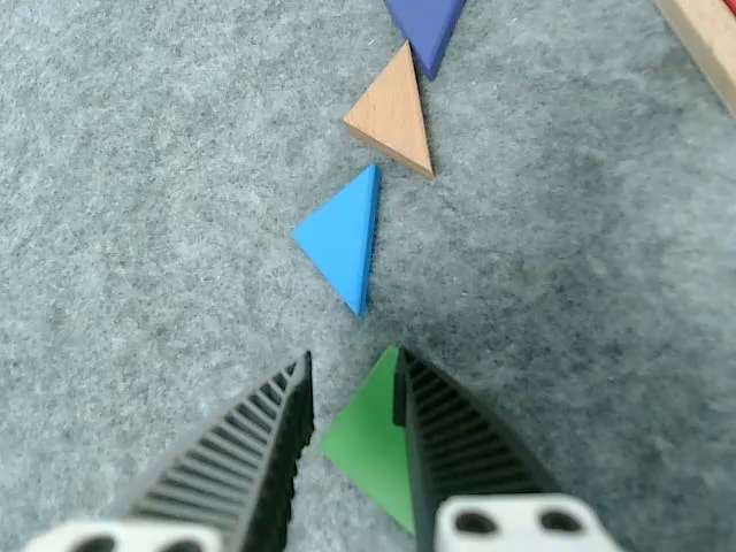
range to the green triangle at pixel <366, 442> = 13.9 cm
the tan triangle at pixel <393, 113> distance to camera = 16.2 cm
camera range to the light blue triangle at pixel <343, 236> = 16.1 cm
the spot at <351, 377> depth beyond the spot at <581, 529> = 8.5 cm
